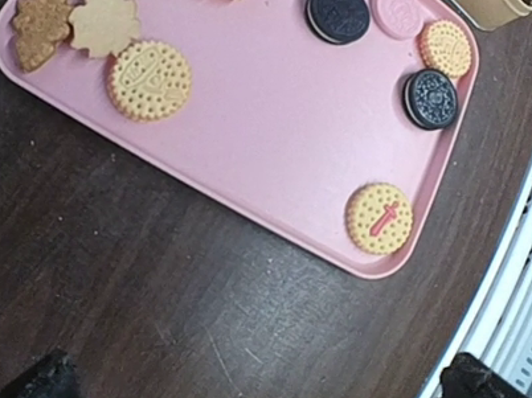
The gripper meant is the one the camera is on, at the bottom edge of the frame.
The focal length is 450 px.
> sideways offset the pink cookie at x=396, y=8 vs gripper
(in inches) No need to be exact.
right 4 inches
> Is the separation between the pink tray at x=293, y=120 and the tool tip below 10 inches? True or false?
true
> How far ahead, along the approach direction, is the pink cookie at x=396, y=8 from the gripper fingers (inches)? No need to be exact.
11 inches
